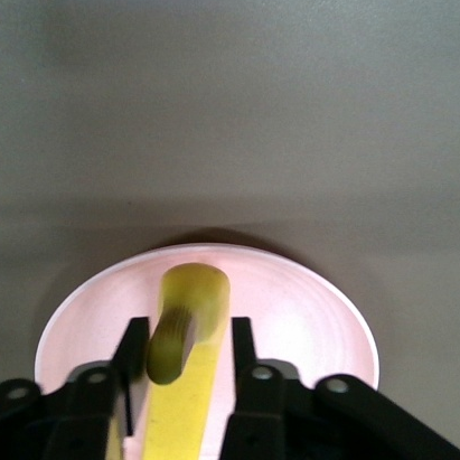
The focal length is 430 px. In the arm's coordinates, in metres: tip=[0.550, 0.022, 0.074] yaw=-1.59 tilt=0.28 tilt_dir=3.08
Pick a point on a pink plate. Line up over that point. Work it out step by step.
Pink plate: pixel (308, 325)
Going straight down, the gripper lands at: (192, 329)
Error right in the picture ≈ 0.062 m
Error up in the picture ≈ -0.049 m
Picture right, in the arm's axes = (cos(yaw), sin(yaw)) = (cos(-1.59), sin(-1.59)) = (-0.019, -1.000)
Picture up, in the arm's axes = (-sin(yaw), cos(yaw)) = (1.000, -0.019)
Move = error right × picture right + error up × picture up = 0.062 × (-0.019, -1.000) + (-0.049) × (1.000, -0.019) = (-0.050, -0.061) m
Goal = tip + move = (0.550, 0.022) + (-0.050, -0.061) = (0.500, -0.039) m
Distance to move = √((-0.050)² + (-0.061)²) = 0.079 m
Lined up to begin with (within 0.02 m)? 0.079 ≥ 0.02, so no
